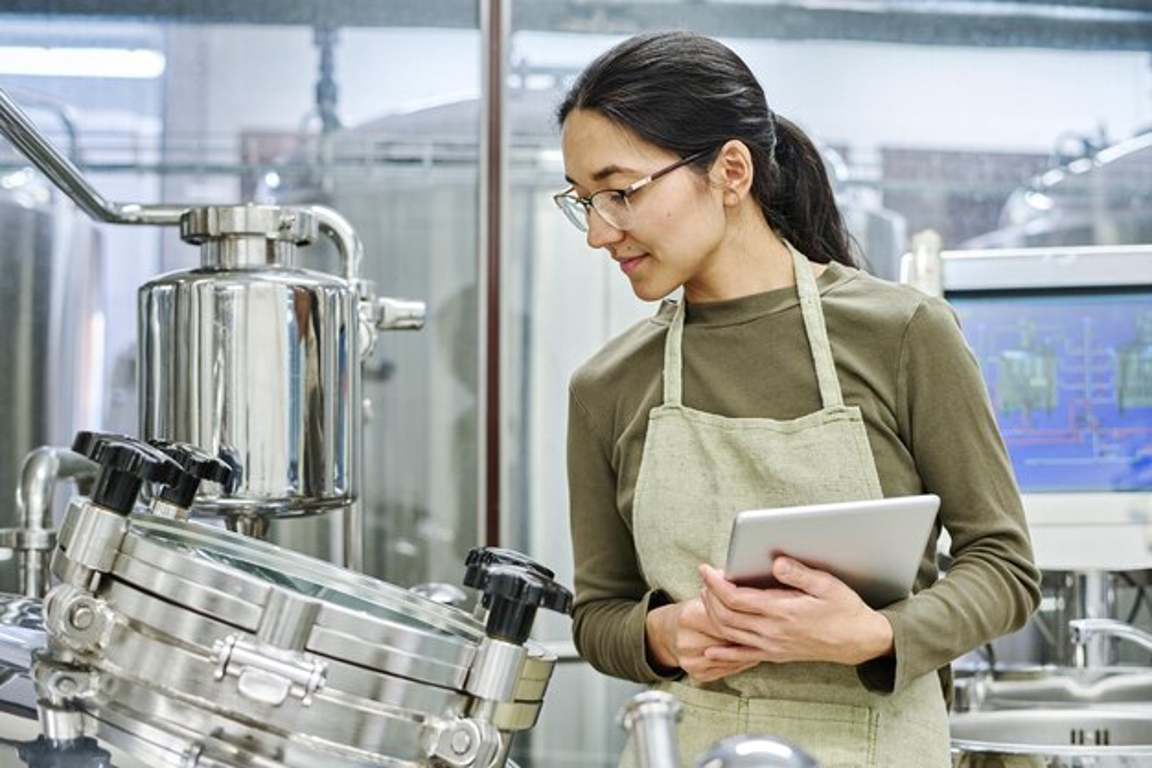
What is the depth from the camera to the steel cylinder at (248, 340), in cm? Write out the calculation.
Opposite edges: (250, 203), (248, 511)
True size across the line of sight ~ 29.9 cm
Apparent size = sqrt((250 - 248)**2 + (511 - 203)**2) = 308 px
Focal length ~ 1630 px
Depth = focal length * true size / apparent size = 1630 * 29.9 / 308 = 158.2 cm
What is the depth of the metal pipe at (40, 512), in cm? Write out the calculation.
Opposite edges: (82, 454), (20, 592)
True size across the line of sight ~ 16.5 cm
Apparent size = sqrt((82 - 20)**2 + (592 - 454)**2) = 151 px
Depth = focal length * true size / apparent size = 1630 * 16.5 / 151 = 178.1 cm
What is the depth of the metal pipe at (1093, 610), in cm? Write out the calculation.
Opposite edges: (1098, 570), (1089, 667)
True size across the line of sight ~ 12.4 cm
Apparent size = sqrt((1098 - 1089)**2 + (667 - 570)**2) = 97 px
Depth = focal length * true size / apparent size = 1630 * 12.4 / 97 = 208.4 cm
